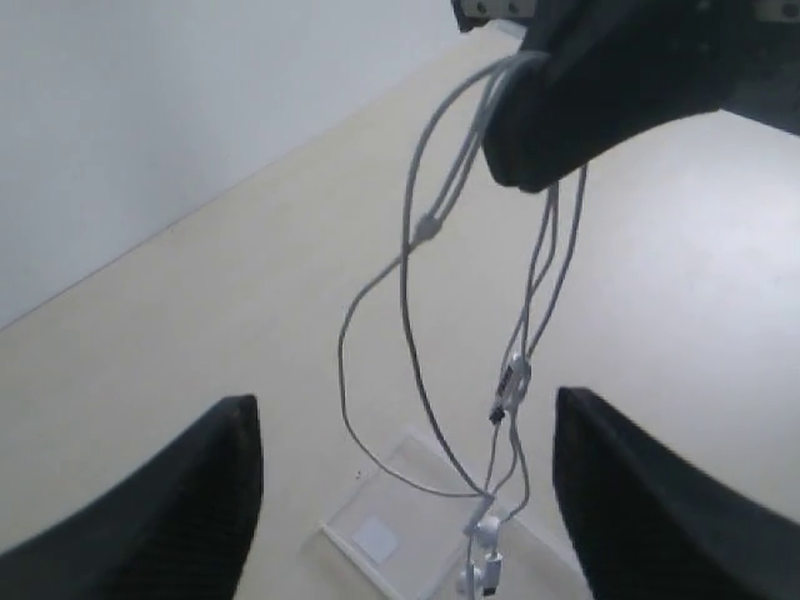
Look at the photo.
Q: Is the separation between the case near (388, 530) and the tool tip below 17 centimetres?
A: No.
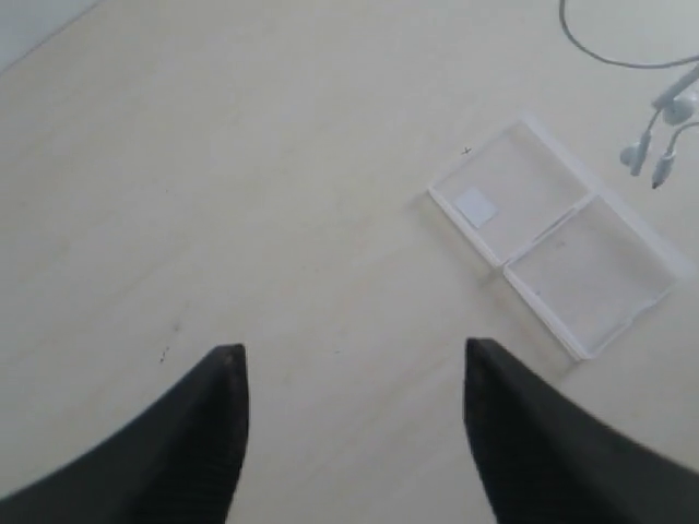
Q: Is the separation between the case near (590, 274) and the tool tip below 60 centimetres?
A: Yes.
